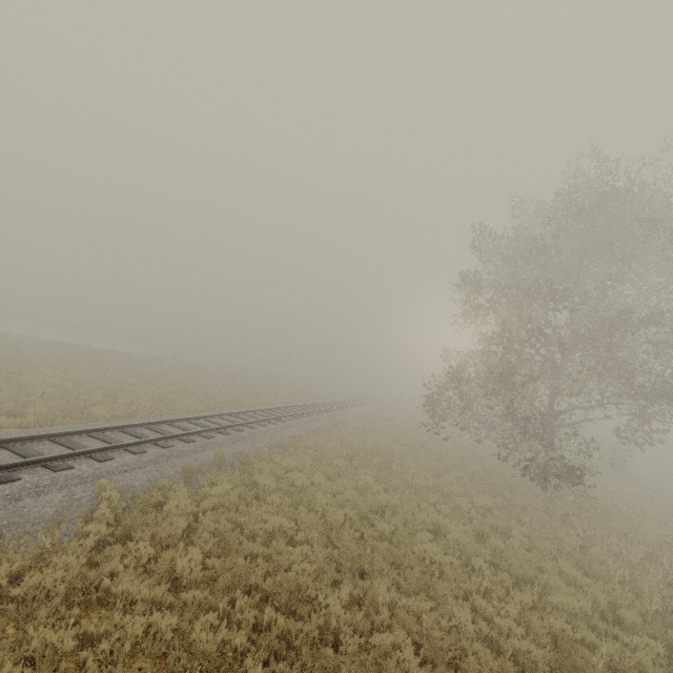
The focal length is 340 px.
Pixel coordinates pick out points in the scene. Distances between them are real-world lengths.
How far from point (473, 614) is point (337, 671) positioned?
3.65m

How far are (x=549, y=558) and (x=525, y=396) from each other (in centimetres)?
631

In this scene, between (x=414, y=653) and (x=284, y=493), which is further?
(x=284, y=493)

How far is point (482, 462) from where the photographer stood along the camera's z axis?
72.6ft

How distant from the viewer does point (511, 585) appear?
340 inches

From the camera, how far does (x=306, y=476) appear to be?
1184 centimetres

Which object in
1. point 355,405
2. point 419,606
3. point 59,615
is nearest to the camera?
point 59,615

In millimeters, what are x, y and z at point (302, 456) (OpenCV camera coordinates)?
(-1498, 5278, 14750)

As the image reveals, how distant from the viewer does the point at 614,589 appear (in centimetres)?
845

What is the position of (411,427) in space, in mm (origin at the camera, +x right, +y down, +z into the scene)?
(6745, 8160, 30188)

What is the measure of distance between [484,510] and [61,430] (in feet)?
49.9

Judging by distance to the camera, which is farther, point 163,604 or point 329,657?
point 163,604

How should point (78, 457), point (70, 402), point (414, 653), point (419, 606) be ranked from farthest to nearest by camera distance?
point (70, 402) > point (78, 457) > point (419, 606) > point (414, 653)

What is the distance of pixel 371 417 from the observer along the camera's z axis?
30.0 meters

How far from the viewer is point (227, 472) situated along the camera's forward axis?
11.2 metres

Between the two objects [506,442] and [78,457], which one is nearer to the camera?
[78,457]

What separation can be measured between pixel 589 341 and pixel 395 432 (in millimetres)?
13452

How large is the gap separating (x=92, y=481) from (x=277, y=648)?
603 centimetres

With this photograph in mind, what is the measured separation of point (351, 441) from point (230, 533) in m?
11.0

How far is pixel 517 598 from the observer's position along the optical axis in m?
7.32

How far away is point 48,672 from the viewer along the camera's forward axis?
4.07 meters

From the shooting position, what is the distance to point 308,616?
20.1 ft
